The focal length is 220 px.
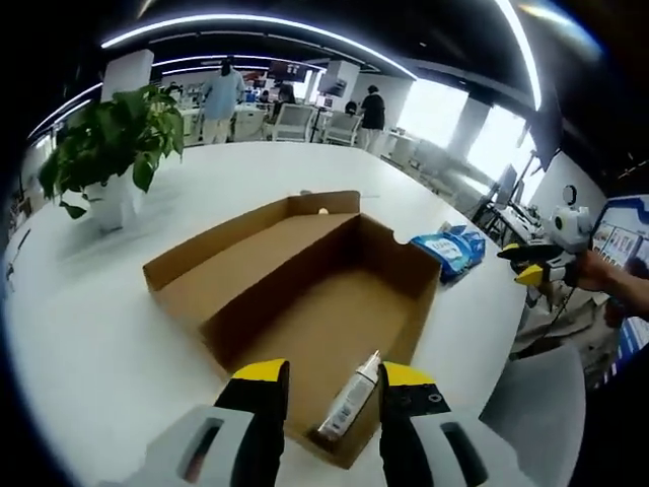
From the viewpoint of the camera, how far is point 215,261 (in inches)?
10.30

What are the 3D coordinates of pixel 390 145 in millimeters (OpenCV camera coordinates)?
(1152, -2395, 3759)

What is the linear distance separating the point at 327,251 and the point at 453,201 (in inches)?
93.38

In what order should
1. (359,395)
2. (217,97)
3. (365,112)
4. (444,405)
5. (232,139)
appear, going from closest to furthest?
1. (444,405)
2. (359,395)
3. (217,97)
4. (232,139)
5. (365,112)

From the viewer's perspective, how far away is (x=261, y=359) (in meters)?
0.215

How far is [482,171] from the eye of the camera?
312.7 cm

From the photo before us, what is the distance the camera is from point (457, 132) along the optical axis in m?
3.196

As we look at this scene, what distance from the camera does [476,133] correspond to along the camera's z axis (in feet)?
9.639

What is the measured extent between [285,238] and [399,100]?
5372mm

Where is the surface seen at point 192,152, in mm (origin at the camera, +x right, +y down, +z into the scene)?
(-559, -437, 620)

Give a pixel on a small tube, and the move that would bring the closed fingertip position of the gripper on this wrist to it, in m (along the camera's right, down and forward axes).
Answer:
(350, 398), offset (0.018, 0.082, 0.056)

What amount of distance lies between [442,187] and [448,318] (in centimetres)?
278.2

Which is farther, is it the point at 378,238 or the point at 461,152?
the point at 461,152

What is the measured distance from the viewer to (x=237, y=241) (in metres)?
0.319

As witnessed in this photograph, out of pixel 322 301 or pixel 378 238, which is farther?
pixel 378 238

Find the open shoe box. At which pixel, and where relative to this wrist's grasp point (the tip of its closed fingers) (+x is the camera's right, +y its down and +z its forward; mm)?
(304, 293), offset (-39, -8, 175)

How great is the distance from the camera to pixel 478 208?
37.31 inches

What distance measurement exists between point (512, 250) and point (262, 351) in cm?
41.4

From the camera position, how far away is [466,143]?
10.358ft
